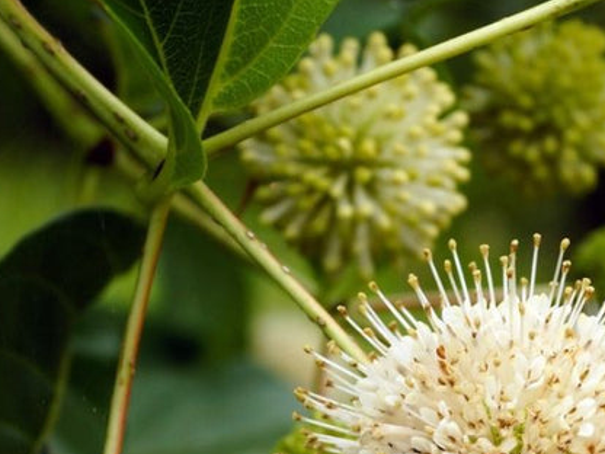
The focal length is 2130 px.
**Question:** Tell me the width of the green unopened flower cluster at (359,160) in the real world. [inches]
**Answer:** My estimate is 0.8 inches.

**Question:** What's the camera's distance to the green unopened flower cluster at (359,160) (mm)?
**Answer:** Estimated at 185 millimeters.

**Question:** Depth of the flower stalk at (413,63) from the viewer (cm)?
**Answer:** About 15.1 centimeters from the camera.

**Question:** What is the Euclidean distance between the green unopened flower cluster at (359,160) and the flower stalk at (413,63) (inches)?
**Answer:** I get 1.4 inches.

